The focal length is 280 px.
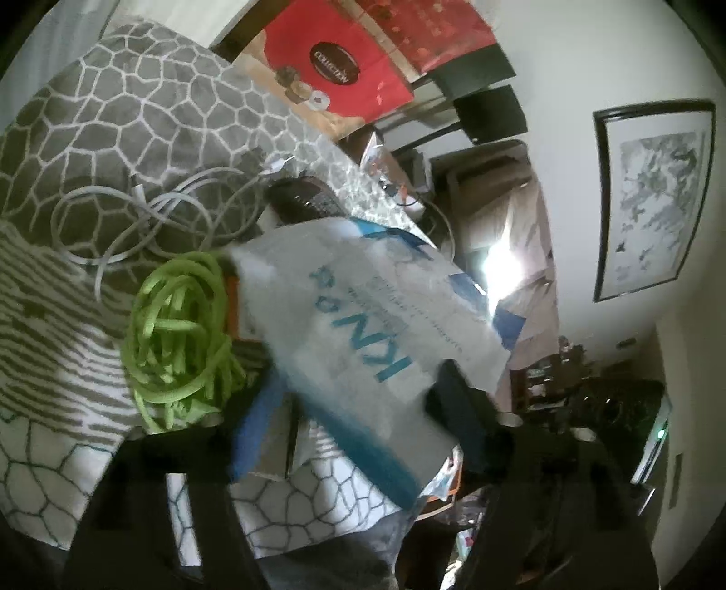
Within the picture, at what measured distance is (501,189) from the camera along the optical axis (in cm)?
93.1

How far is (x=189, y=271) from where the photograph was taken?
0.12 meters

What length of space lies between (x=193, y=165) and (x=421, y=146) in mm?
1100

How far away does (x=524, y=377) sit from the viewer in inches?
82.23

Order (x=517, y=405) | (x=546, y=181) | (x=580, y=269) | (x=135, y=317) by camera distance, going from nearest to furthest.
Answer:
(x=135, y=317), (x=546, y=181), (x=580, y=269), (x=517, y=405)

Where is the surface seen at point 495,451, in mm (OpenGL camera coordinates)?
(39, -46, -65)

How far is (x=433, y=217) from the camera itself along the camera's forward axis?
0.88 m

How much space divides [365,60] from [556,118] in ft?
2.92

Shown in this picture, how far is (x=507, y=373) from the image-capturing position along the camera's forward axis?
77.34 inches

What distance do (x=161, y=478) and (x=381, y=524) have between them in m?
0.27

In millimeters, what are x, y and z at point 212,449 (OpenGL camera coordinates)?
(-43, -45, -64)

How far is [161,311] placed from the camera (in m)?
0.10

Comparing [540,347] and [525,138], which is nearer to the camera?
[525,138]

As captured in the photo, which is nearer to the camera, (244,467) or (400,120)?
(244,467)

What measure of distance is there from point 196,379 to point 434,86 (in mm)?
1112

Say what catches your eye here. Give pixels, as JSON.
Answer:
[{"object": "packet", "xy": [363, 327]}, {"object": "white cable", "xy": [136, 213]}, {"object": "bed", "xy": [114, 118]}]

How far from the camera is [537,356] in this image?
1.90 m

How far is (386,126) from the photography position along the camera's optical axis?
0.99 m
